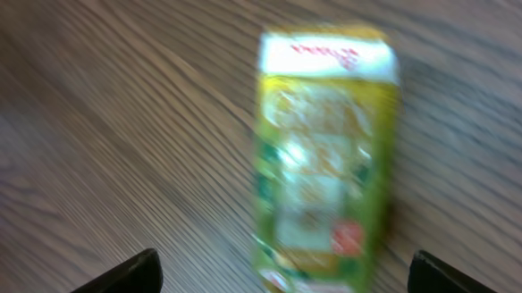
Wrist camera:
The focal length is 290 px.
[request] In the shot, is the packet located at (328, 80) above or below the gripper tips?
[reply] above
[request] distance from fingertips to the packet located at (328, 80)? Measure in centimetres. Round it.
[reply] ~8cm
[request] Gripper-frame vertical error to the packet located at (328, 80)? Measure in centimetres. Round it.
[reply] up: 5cm
